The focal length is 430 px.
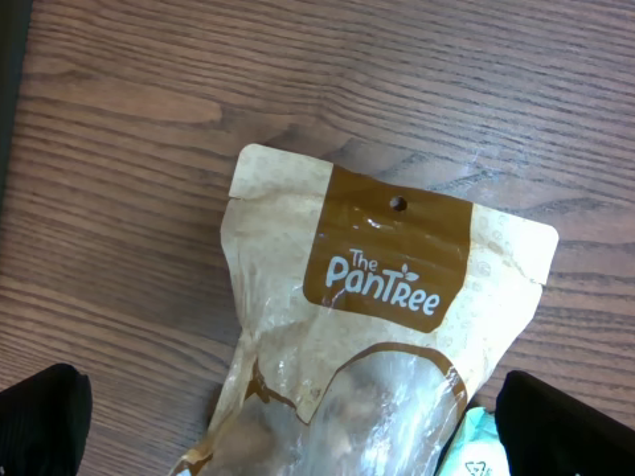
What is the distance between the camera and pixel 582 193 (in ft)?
0.68

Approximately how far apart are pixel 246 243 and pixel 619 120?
0.583 feet

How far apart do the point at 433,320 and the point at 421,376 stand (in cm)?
2.9

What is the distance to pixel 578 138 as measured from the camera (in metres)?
0.20

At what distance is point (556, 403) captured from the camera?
0.08 metres

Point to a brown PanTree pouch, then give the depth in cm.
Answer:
(394, 317), 18.9 cm

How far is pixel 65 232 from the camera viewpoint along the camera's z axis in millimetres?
228

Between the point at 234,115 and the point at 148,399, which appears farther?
the point at 148,399

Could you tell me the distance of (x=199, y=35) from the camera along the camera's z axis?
21.0 cm

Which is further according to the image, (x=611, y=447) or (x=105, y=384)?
(x=105, y=384)

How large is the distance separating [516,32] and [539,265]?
0.11 metres

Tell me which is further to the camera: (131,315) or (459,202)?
(131,315)

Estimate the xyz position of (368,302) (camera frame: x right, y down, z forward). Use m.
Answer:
(0.021, 0.027, 0.184)

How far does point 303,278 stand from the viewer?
0.595 ft

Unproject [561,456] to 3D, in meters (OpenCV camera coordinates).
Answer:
(0.043, 0.039, 0.078)

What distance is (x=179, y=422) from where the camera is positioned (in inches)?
9.32

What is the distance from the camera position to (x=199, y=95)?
214 mm

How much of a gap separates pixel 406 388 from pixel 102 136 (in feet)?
0.65
